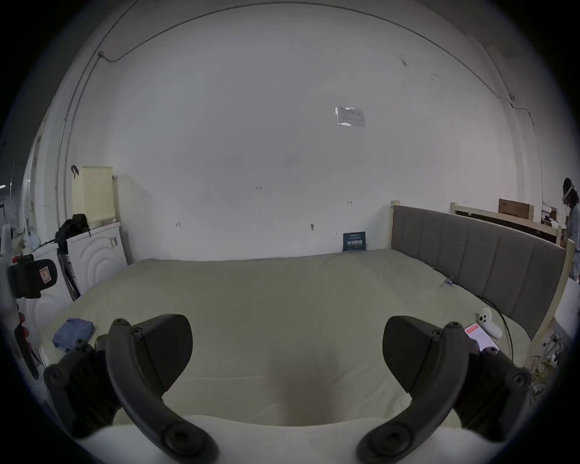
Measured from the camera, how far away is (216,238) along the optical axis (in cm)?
113.0

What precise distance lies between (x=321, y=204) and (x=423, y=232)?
2.163 ft

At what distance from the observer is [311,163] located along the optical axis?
106.6 centimetres

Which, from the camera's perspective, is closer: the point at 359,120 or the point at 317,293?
the point at 317,293

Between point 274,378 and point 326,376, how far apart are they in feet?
0.402

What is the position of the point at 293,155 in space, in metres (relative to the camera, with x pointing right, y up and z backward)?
(0.023, 0.504, -1.049)

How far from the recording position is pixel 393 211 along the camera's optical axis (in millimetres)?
1082

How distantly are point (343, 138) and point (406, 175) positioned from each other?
0.586 meters

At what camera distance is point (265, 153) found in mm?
1036

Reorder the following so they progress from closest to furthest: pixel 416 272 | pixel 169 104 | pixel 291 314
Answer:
pixel 291 314, pixel 416 272, pixel 169 104

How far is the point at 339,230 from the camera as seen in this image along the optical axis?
3.837ft

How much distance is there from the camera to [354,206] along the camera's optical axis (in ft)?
3.742

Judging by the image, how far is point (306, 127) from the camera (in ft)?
3.316

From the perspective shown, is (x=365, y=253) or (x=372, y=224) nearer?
(x=365, y=253)

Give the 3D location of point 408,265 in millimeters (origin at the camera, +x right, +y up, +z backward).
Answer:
(619, -171, -751)

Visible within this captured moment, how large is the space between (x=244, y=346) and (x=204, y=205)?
0.959 m

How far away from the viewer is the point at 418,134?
1.035 m

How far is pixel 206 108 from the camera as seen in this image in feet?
3.037

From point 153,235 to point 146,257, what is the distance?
0.231 meters

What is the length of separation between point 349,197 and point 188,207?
1.136 meters

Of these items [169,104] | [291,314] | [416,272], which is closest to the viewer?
[291,314]

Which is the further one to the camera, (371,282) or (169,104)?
(169,104)

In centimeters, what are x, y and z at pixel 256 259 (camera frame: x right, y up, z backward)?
(-22.1, -18.0, -109.9)
